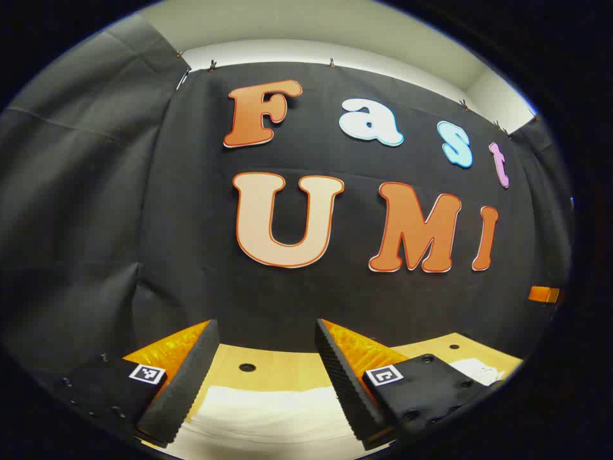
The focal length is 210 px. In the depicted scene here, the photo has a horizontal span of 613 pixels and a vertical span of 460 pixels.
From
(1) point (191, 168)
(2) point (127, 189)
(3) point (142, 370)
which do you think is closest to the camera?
(3) point (142, 370)

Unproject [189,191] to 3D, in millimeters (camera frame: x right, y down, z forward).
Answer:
(-357, -139, 551)

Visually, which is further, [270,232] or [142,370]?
[270,232]

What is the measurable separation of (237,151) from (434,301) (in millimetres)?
928

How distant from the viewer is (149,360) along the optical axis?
0.061 m

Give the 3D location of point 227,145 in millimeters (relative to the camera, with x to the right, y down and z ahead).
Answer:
(-243, -312, 570)

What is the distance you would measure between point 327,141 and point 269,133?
0.607ft

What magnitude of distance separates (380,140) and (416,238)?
14.96 inches

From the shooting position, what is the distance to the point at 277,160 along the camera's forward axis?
58.6 cm

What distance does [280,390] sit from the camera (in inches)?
15.09

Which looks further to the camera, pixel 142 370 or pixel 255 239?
pixel 255 239

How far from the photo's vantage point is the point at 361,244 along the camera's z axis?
611 mm

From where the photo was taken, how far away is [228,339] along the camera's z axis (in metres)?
0.606

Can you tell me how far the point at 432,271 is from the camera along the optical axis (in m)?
0.626

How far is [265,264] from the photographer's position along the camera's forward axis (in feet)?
1.961

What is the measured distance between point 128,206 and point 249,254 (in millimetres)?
412

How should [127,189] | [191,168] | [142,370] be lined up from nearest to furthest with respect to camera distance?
[142,370] < [127,189] < [191,168]

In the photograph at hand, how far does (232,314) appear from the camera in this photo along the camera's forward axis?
0.600 metres

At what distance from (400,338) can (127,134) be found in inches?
48.67

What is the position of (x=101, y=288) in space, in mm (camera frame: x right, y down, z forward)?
(-550, 184, 320)

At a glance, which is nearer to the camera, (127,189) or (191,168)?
(127,189)

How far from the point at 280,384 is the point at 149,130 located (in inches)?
37.96

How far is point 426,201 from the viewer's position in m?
0.612
